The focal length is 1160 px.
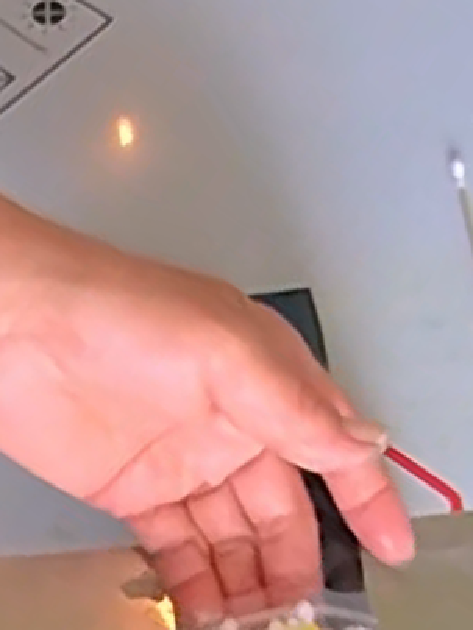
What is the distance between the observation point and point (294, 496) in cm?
35.0

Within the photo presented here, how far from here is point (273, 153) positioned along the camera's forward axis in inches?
17.94

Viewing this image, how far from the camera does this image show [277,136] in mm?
459

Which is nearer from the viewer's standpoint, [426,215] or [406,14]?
[426,215]

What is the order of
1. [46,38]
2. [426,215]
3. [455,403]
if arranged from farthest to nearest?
[46,38] → [426,215] → [455,403]

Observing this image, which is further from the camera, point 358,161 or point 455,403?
point 358,161

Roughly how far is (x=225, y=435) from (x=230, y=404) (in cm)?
3.5

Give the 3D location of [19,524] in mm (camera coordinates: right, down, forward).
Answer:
(-70, 68, 375)

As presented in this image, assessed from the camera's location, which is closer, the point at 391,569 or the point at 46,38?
the point at 391,569

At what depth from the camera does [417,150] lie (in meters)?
0.453

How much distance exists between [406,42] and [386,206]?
85 mm

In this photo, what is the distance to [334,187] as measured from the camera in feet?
1.464

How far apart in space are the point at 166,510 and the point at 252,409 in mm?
60

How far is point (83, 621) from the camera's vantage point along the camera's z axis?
35.8 cm

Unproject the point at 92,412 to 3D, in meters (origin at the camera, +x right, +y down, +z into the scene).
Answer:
(-0.041, 0.028, 0.330)

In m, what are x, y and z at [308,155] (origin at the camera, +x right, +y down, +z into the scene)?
(0.028, -0.063, 0.454)

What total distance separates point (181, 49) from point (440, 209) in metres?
0.131

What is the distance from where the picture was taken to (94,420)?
333 millimetres

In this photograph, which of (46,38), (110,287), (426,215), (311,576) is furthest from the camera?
(46,38)

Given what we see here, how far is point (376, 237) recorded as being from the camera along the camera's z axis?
434 millimetres

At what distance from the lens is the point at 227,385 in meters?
0.304

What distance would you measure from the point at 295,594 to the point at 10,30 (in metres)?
0.271

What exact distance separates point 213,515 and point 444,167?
6.86 inches
